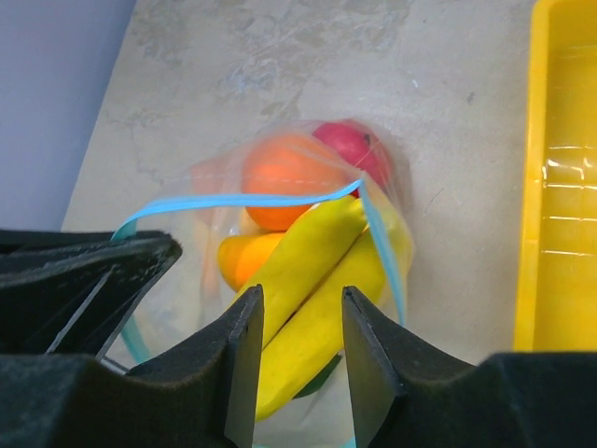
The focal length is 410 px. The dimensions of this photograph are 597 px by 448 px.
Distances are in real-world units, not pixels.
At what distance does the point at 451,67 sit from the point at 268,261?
0.864 ft

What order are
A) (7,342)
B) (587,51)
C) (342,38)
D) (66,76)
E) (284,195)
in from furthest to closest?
(66,76) > (342,38) > (587,51) > (284,195) > (7,342)

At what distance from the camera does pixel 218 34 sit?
499mm

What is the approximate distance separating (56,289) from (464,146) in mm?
326

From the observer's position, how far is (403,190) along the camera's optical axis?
1.220ft

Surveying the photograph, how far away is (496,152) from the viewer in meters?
0.344

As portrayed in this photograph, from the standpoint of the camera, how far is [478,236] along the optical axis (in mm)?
339

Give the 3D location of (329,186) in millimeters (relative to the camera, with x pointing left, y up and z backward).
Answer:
(-21, 25, -265)

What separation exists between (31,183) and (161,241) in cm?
45.0

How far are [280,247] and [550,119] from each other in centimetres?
25.6

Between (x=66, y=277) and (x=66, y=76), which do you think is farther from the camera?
(x=66, y=76)

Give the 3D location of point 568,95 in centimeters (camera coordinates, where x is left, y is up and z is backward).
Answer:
(-22.1, 10.5, -32.5)

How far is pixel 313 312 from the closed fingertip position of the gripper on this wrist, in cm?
9.3

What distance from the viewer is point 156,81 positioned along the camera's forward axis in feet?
1.738

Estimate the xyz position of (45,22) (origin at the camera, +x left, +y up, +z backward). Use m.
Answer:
(0.314, 0.249, -0.507)

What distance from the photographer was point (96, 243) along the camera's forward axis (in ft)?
0.571

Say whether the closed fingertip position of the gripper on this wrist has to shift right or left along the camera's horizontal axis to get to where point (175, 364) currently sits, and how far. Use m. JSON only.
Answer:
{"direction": "left", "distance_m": 0.025}

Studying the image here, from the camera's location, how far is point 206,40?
506mm

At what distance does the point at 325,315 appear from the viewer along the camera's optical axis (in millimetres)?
235

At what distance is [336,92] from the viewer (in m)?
0.418

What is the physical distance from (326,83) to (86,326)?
1.100ft

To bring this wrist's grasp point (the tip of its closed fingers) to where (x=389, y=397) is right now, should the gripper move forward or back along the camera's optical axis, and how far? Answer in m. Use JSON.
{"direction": "back", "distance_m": 0.084}

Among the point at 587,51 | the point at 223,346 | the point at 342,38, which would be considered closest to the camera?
the point at 223,346

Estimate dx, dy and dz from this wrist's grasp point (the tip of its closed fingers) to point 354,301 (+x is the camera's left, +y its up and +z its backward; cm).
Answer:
(-1.6, 0.4, 2.3)

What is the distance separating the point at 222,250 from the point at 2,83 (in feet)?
1.252

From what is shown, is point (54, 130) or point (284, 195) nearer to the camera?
point (284, 195)

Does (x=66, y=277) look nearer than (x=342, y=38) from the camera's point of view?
Yes
